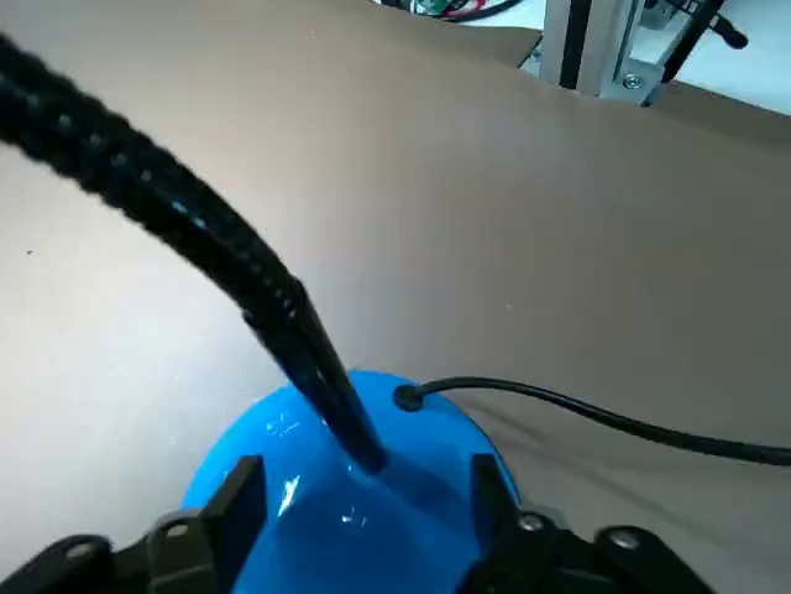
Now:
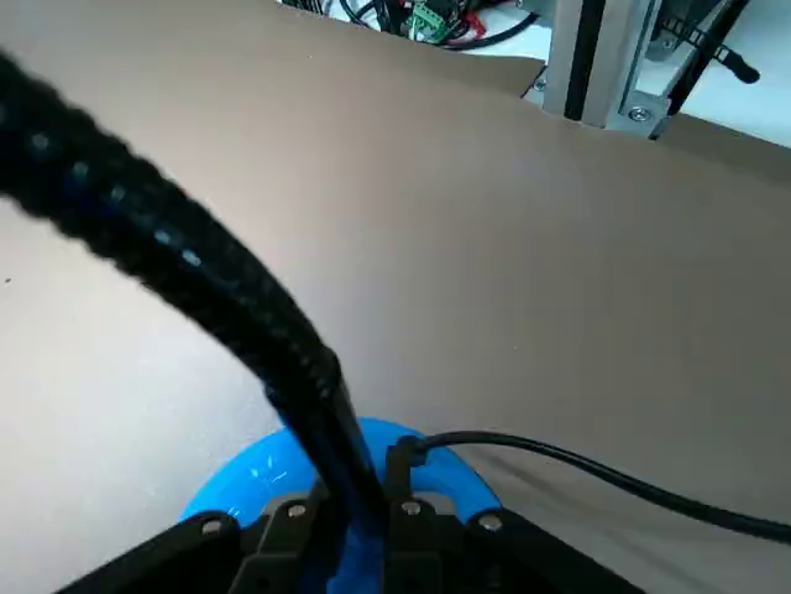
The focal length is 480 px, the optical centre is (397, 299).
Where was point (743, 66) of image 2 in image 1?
[732, 31]
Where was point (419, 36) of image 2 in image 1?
[419, 8]
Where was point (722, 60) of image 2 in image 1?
[713, 26]
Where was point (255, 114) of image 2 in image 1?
[259, 89]
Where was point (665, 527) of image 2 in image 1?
[645, 466]
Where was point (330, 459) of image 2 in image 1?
on the gripper
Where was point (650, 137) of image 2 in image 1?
[643, 105]
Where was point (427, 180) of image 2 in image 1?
[426, 150]
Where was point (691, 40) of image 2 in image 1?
[686, 8]
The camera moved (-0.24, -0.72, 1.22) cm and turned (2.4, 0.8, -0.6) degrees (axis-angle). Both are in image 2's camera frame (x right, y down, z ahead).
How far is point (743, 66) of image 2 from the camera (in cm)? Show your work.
In image 1: (732, 31)
Lens distortion: small
With the camera's turn undone = (732, 31) rotated by (-2.4, -0.8, 0.6) degrees = (718, 62)
Disparity in x = 718 - 743 = -25 px
Pixels from centre = 718 - 397 = 321 px
Depth = (focal length * move right - pixels from centre * move ahead) / disparity = (480 * (-0.24) - 321 * 1.22) / (-25) = (-115.2 - 391.62) / (-25) = -506.82 / (-25) = 20.3 cm
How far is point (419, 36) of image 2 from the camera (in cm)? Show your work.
In image 1: (419, 8)
Lens distortion: small
With the camera's turn undone = (419, 8) rotated by (-2.4, -0.8, 0.6) degrees = (415, 35)
Disparity in x = 415 - 419 = -4 px, too small to triangulate
Depth by eye ~ 34.5 cm
